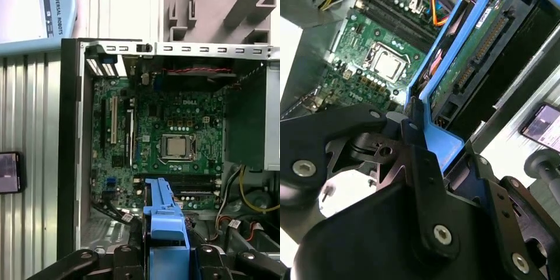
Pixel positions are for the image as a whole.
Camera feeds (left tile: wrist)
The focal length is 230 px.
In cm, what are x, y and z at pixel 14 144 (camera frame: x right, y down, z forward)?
(-24.5, 0.9, 45.6)

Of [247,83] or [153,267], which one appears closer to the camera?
[153,267]

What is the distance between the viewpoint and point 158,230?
12.4 cm

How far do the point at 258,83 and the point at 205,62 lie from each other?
0.087m

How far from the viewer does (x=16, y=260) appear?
45.5 cm

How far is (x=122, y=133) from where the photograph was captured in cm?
43.3

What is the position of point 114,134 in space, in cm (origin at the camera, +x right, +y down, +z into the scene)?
(-4.7, -0.9, 42.4)

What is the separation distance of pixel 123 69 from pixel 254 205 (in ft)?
1.154

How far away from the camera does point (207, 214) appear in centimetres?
43.6

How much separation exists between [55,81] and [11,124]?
0.394 ft

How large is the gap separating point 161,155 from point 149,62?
17.8 centimetres

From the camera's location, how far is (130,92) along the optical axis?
435mm

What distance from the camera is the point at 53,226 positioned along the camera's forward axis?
0.453 metres

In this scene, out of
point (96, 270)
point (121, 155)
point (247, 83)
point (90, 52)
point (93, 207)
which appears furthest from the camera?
point (121, 155)

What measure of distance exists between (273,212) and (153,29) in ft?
1.372

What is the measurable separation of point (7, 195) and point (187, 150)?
360mm

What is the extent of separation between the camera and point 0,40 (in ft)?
1.410

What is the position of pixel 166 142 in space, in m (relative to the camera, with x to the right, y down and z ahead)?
(0.049, 0.004, 0.427)

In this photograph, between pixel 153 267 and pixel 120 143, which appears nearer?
pixel 153 267

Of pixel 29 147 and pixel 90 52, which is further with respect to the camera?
pixel 29 147

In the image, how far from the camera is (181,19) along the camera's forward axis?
441 millimetres

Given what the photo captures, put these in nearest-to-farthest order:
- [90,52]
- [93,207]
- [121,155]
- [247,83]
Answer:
[90,52] < [247,83] < [93,207] < [121,155]

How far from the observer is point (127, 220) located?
368mm
